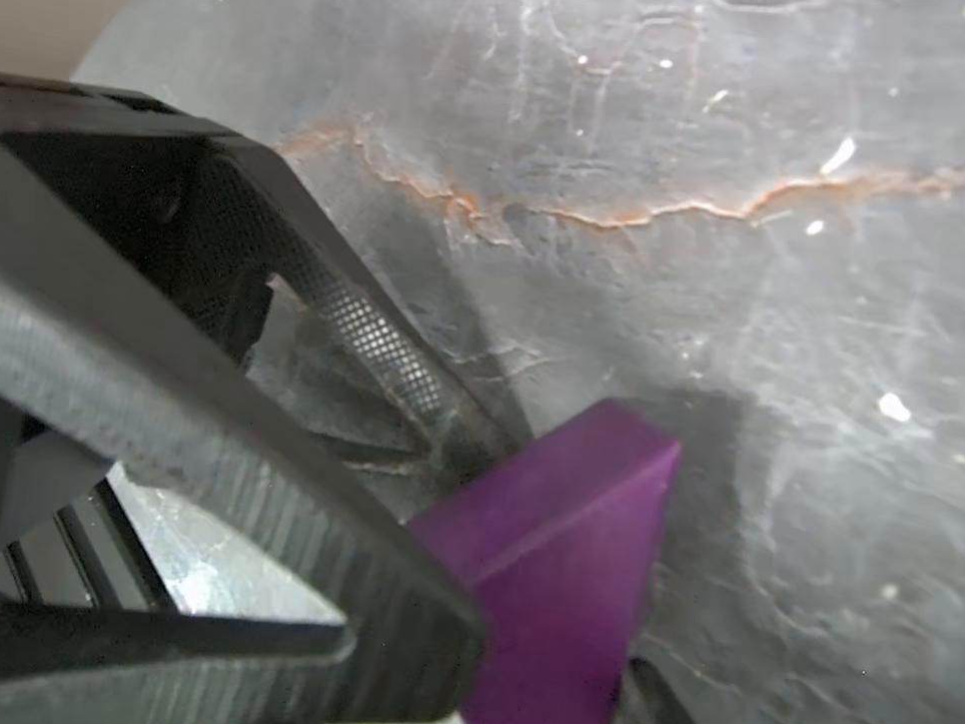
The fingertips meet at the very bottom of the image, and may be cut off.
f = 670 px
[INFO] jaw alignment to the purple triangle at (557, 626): Right by 1.2 cm / up by 1.2 cm.
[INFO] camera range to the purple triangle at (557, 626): 9.0 cm.
